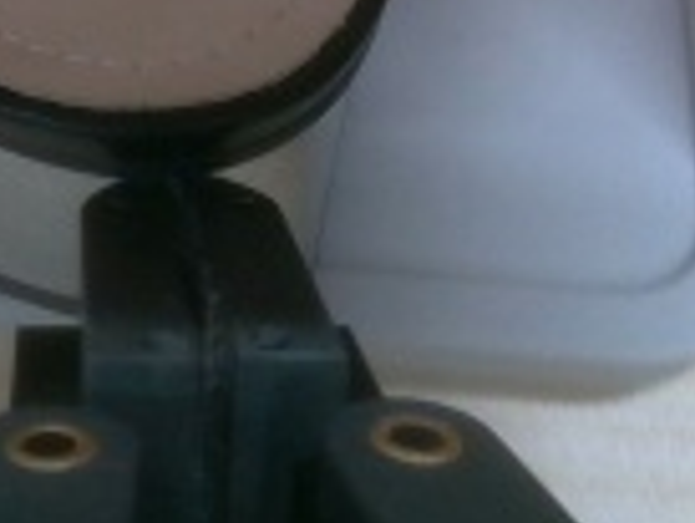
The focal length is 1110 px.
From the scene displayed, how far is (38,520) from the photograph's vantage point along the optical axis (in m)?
0.062

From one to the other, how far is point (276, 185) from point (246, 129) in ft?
0.047

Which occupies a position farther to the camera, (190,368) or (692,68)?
(692,68)

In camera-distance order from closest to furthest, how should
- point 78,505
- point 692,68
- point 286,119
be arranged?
point 78,505
point 286,119
point 692,68

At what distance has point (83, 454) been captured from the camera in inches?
2.70

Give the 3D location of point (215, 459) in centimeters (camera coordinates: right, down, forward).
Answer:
(-0.9, 1.4, 7.9)

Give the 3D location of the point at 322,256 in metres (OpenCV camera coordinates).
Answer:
(-0.004, -0.001, 0.148)

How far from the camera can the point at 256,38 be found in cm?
8.5

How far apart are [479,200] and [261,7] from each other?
0.239 feet

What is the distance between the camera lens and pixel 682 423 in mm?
161

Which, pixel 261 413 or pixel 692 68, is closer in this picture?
pixel 261 413

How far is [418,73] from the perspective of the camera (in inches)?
6.31

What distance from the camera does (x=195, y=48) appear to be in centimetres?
8.4

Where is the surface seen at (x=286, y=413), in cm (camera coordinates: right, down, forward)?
(-0.4, 1.0, 7.8)

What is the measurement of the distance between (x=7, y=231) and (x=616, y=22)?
0.102m

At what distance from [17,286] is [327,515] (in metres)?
0.051

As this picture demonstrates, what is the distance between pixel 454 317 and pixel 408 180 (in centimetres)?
1.9

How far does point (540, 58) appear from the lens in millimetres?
164

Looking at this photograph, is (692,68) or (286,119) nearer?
(286,119)

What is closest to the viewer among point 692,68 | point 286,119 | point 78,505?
point 78,505

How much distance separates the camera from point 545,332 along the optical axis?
0.491 feet

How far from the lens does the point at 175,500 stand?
78 mm
